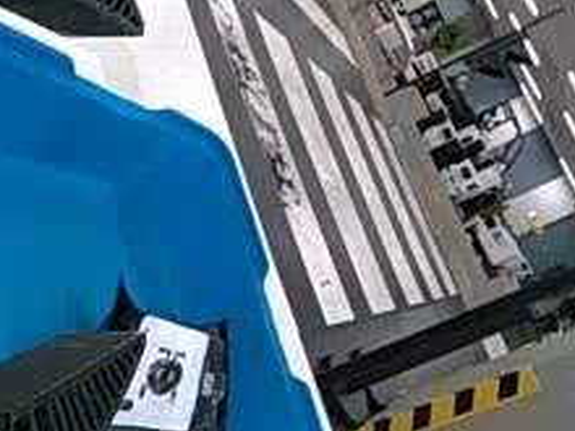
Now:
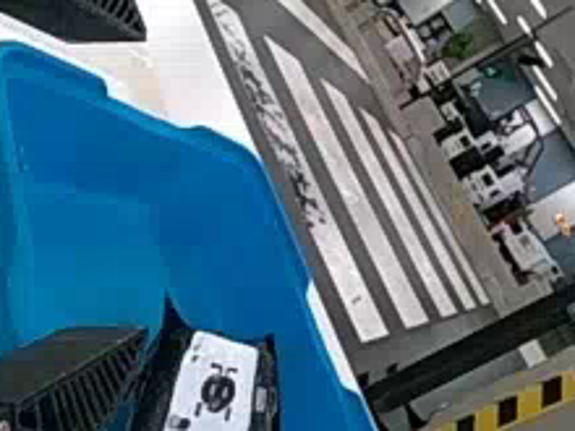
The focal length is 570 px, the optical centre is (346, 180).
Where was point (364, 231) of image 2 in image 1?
[339, 215]
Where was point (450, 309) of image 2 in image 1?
[418, 298]
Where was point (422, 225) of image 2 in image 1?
[397, 214]
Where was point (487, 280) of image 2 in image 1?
[457, 272]
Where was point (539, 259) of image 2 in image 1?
[510, 255]
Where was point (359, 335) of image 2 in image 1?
[325, 318]
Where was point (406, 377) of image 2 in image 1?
[368, 362]
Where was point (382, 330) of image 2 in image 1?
[349, 314]
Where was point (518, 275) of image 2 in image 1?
[488, 269]
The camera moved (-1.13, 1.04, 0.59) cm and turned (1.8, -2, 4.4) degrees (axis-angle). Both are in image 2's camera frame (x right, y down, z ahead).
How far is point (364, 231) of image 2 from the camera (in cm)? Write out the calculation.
In image 1: (339, 215)
Lens distortion: small
Without the rotation = (339, 215) rotated by (-1.8, 2, -4.4) degrees = (362, 233)
Parallax in x = 362 - 364 = -2 px, too small to triangulate
Depth ≈ 364.1 cm
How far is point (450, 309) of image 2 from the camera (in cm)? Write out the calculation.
In image 1: (418, 298)
Lens distortion: small
Without the rotation = (418, 298) rotated by (-1.8, 2, -4.4) degrees = (449, 311)
Parallax in y = 311 - 309 = 2 px, too small to triangulate
Depth ≈ 450.3 cm
